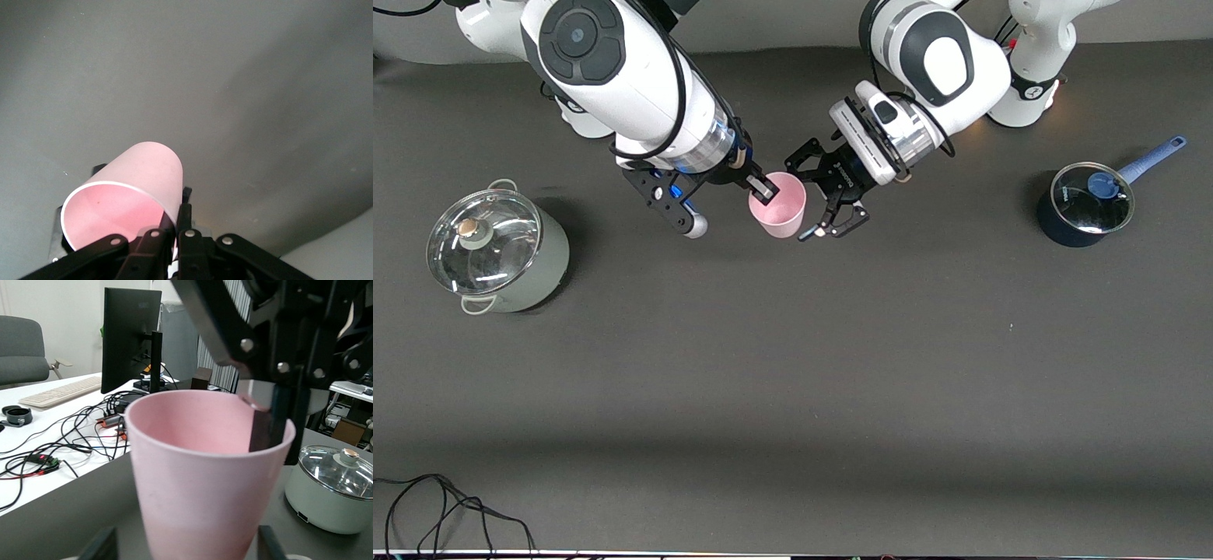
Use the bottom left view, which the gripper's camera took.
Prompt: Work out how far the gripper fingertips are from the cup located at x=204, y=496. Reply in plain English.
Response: The cup located at x=204, y=496 is located 6 cm from the end effector's fingertips.

